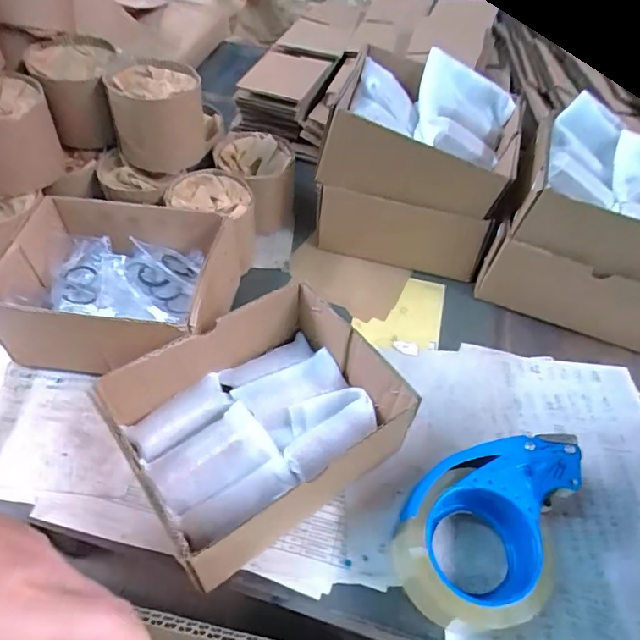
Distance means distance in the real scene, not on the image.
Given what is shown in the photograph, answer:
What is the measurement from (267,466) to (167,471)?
0.254 feet

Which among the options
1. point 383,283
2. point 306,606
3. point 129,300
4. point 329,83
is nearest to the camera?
point 306,606

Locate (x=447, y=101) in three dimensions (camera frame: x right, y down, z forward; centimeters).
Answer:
(13.5, -23.3, 55.2)

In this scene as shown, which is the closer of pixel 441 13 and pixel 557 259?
pixel 557 259

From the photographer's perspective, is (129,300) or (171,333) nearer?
(171,333)

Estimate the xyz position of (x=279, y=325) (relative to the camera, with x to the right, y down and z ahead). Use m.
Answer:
(-0.036, 0.005, 0.460)

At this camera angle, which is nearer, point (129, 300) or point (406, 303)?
point (129, 300)

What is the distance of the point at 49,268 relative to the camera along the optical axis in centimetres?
49.4

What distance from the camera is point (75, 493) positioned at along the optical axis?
41.6 cm

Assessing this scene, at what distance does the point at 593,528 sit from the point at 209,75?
81.5 cm

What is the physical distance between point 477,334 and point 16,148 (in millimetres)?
497

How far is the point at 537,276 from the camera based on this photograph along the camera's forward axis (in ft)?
1.724

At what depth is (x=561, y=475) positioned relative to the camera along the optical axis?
38.9 cm

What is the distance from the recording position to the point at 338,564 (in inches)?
15.54

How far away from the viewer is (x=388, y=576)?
15.38 inches

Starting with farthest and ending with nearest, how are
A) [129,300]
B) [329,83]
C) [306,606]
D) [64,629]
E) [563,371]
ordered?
[329,83] > [563,371] > [129,300] > [306,606] > [64,629]

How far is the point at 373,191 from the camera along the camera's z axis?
52.8 centimetres

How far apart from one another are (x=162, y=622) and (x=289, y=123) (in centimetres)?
61.7

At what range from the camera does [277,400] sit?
1.455ft

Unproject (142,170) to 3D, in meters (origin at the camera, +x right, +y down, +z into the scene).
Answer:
(-0.194, -0.164, 0.568)

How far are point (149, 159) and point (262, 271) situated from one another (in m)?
0.170

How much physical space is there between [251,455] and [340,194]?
28.3 centimetres

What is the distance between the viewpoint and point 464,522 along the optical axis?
41.7cm
